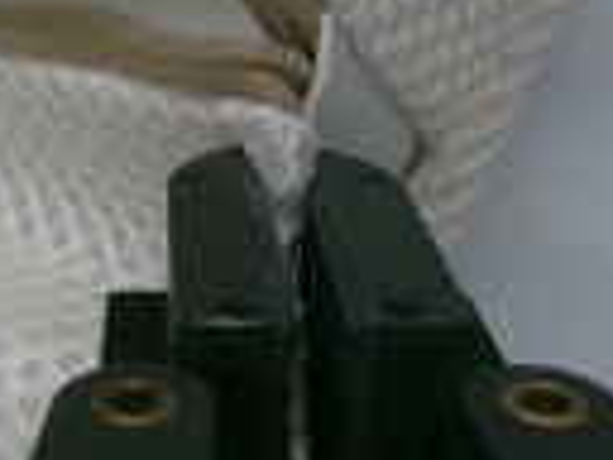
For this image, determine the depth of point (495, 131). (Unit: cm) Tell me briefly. That's 13.7 cm.
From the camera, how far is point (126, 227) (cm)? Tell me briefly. That's 12.2 cm.
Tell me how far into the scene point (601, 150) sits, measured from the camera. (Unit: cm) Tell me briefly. Close to 16.9 cm.
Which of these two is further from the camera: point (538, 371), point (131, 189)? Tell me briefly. Point (131, 189), by depth.
